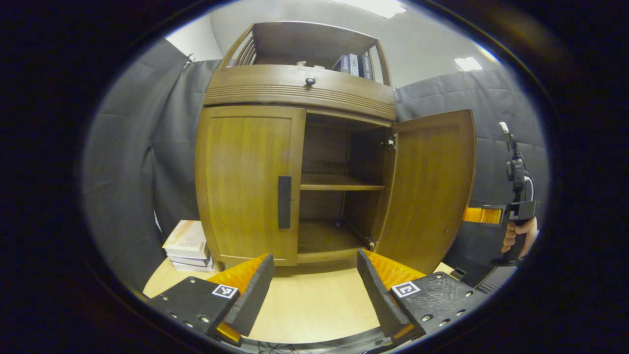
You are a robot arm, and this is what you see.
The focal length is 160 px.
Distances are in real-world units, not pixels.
Based on this photo, what's the distance between the point at (x=284, y=230) and the point at (x=347, y=243)? No need to be exact.
Answer: 34 centimeters
Could you estimate how far the point at (x=243, y=110) is from the camera? No need to be exact.
Answer: 35 centimeters
Hey, which is nearer the camera, the point at (x=347, y=243) or the point at (x=284, y=230)?
Answer: the point at (x=284, y=230)
What's the 3D distance the point at (x=190, y=173) to the point at (x=269, y=115)? No need to be exact.
Answer: 76 centimeters
Which one is more distant from the lens: the point at (x=269, y=115) or the point at (x=190, y=173)?
Answer: the point at (x=190, y=173)
How far is the point at (x=325, y=192) from where the picture was taken? No need to be exact.
Answer: 87 centimeters
Using depth, how far is the point at (x=243, y=110) from the point at (x=325, y=192)? No need to be exact.
Answer: 65 centimeters
depth from camera for the point at (x=401, y=203)
No need to be exact.
Answer: 42 centimeters
